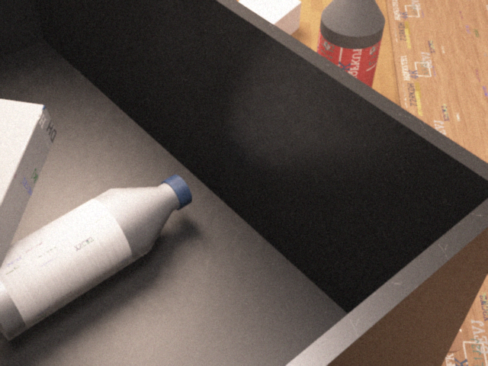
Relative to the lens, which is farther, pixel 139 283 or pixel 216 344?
pixel 139 283

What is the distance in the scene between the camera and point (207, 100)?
0.556 m

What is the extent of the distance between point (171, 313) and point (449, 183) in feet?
0.876

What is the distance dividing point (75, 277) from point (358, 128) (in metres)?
0.252

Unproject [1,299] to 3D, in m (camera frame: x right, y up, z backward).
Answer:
(-0.180, -0.086, -0.486)

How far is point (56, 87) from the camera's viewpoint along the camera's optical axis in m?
0.741

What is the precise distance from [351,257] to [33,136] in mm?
264

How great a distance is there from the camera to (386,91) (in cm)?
75.0

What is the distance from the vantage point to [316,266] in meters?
0.549

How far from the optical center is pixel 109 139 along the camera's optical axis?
0.685 meters

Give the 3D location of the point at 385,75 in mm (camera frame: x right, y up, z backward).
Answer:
(166, 126, -770)

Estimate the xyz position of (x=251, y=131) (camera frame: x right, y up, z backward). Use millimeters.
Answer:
(6, 41, -524)

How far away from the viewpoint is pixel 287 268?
57.8 cm

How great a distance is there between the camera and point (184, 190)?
0.581 metres

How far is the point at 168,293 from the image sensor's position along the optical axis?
55.7 cm

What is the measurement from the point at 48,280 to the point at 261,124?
20.3cm

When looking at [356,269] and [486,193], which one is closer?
[486,193]

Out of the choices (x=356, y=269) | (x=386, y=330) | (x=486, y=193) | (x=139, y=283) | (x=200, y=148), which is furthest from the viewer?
(x=200, y=148)

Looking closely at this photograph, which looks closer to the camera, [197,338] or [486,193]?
[486,193]

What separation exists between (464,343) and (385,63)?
2.592 feet

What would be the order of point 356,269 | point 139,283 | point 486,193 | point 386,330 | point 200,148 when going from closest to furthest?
point 386,330
point 486,193
point 356,269
point 139,283
point 200,148

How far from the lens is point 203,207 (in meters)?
0.624

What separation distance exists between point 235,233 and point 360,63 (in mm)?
221
